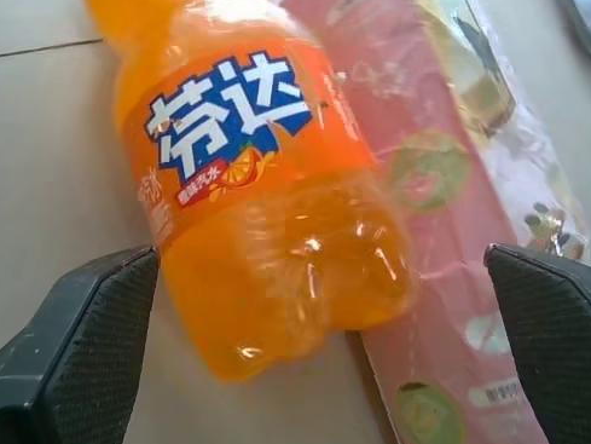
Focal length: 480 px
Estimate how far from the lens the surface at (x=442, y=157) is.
approximately 0.147 m
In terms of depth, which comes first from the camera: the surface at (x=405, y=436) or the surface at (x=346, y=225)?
the surface at (x=346, y=225)
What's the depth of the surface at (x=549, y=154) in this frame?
approximately 0.165 m
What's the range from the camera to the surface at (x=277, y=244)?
approximately 0.108 m
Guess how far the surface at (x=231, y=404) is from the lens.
approximately 0.129 m
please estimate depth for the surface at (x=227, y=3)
approximately 0.131 m
